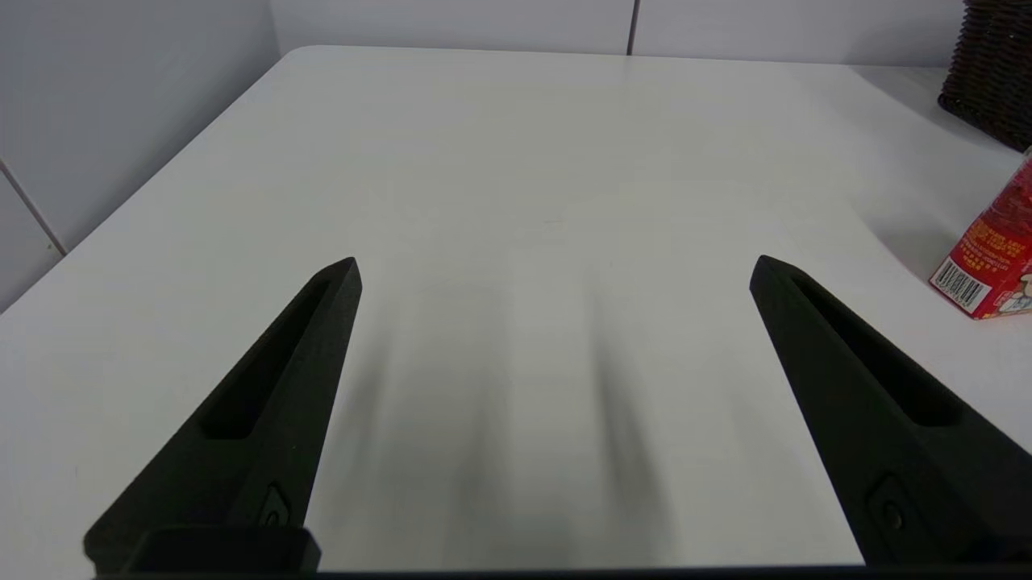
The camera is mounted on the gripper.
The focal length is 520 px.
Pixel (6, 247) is 1.7 cm above the table.
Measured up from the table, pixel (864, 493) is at 10.6 cm.
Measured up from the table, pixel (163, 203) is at 0.0 cm.
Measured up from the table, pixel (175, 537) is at 12.2 cm.
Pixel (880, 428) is 11.7 cm above the table.
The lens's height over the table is 18.3 cm.
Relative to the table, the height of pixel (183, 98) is 1.6 cm.
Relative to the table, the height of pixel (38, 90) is 7.0 cm.
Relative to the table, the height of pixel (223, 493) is 11.9 cm.
